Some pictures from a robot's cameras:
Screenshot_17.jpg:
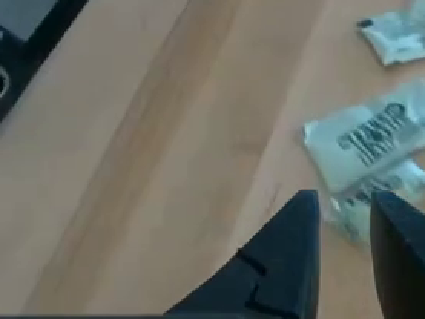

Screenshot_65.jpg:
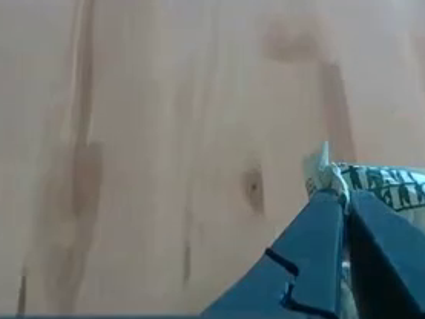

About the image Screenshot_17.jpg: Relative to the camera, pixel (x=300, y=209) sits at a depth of 93 mm.
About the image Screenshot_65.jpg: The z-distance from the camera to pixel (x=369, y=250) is 83 mm.
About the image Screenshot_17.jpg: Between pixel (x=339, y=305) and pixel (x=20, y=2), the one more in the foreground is pixel (x=339, y=305).
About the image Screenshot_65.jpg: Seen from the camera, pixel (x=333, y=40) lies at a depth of 250 mm.
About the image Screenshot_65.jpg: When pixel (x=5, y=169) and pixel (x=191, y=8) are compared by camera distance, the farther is pixel (x=191, y=8).
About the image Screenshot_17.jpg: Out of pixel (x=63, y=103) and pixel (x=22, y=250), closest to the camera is pixel (x=22, y=250).
